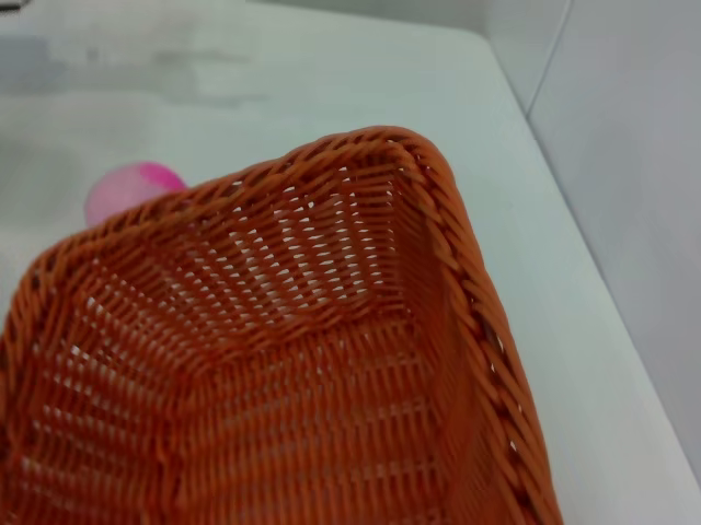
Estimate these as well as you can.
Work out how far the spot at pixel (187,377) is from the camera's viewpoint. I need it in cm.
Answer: Roughly 40.1 cm from the viewpoint.
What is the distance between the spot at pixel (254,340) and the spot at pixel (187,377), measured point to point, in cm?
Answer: Somewhere around 4.5 cm.
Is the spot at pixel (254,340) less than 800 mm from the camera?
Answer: yes
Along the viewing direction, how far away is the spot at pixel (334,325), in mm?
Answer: 423 mm.
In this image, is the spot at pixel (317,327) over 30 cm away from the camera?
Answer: yes
